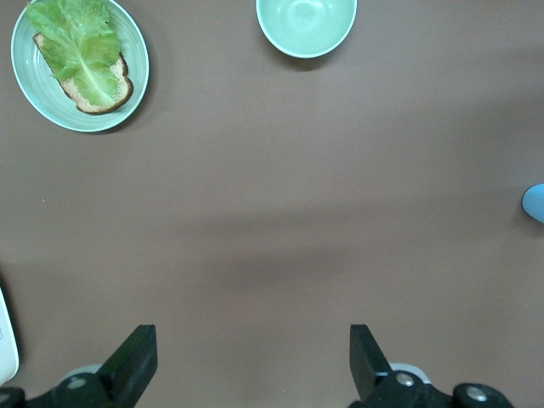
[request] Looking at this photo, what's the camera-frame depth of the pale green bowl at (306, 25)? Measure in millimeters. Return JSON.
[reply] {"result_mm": 487}
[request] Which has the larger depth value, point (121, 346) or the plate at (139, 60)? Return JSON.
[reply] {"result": "plate at (139, 60)"}
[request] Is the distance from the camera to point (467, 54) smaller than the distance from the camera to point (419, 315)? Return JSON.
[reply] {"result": true}
